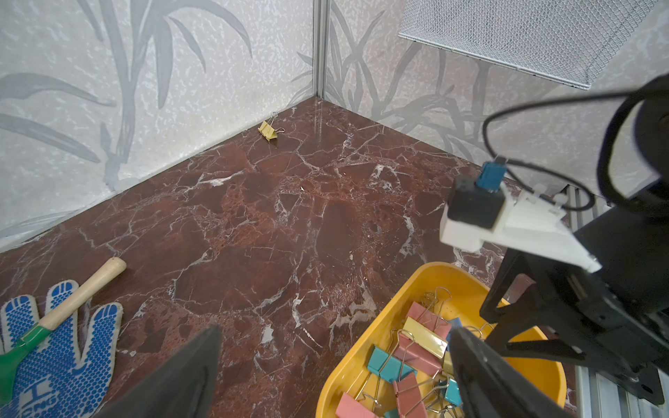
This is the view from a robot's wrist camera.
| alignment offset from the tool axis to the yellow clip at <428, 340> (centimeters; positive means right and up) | 11.3, -16.9 |
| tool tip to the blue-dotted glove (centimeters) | 33.2 |
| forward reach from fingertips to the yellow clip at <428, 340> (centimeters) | 11.9 |
